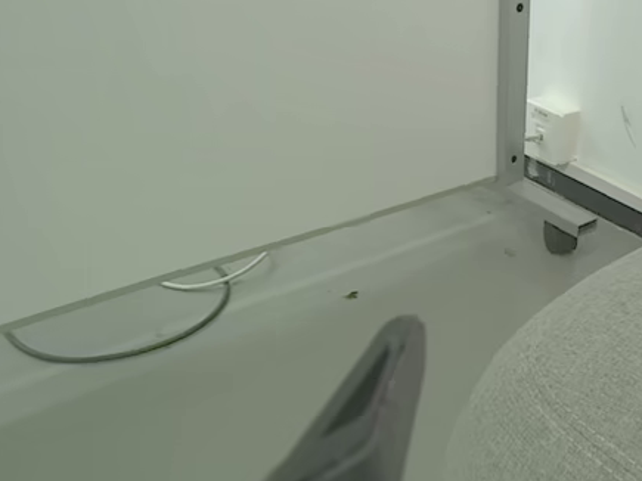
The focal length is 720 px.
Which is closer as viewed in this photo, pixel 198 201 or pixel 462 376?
pixel 462 376

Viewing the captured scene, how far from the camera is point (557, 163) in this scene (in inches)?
43.82

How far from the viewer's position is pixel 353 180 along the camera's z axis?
0.942 metres

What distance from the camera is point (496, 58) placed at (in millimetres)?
965

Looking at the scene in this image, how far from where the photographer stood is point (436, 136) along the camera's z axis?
0.969m

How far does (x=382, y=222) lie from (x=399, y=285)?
0.142 metres

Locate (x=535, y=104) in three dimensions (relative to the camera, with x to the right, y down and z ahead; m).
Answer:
(0.332, -0.222, 1.117)

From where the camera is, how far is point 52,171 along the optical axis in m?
0.813

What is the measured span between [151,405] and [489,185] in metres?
0.535

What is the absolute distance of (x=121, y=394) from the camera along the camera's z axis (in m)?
0.847

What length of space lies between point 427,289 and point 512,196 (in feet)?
0.709

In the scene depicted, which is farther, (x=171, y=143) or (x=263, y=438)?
(x=171, y=143)

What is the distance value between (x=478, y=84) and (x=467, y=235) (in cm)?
24.1

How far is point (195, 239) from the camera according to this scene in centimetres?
89.4

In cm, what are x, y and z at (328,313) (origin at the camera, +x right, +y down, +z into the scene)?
(1.1, 9.3, 94.3)

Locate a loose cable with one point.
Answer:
(135, 356)

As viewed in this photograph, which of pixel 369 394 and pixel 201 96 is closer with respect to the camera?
pixel 369 394

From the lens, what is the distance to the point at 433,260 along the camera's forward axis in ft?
3.423
